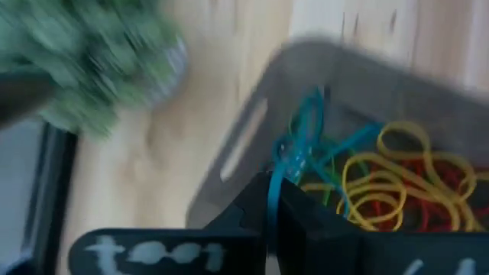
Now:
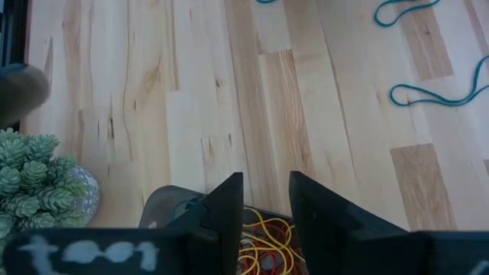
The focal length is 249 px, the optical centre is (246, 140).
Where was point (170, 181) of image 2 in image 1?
[282, 69]
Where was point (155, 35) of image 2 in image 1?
out of view
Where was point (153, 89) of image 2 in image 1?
out of view
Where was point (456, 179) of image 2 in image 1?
out of view
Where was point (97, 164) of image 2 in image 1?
[189, 31]
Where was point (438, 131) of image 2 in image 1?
out of view
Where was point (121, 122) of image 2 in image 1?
out of view
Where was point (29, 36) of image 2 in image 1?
out of view
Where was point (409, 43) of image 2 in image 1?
out of view
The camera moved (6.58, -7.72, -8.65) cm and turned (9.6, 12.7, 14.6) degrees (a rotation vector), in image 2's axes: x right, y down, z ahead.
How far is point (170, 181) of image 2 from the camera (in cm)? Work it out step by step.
Same point in image 1: (282, 69)
Lens distortion: small
Corrected for the turn = (282, 69) rotated by (-9.6, -12.7, -14.6) degrees = (213, 113)
Disparity in y = 113 − 181 = -68 px
Pixels from centre = 113 − 140 = -27 px
Depth = (focal length × move down − pixels from centre × move ahead) / disparity = (249 × (-7.72) − (-27) × (-8.65)) / (-68) = (-1922.28 − 233.55) / (-68) = -2155.83 / (-68) = 31.7 cm
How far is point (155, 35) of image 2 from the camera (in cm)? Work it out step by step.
Same point in image 1: out of view, so can't triangulate
Depth ≈ 35.8 cm
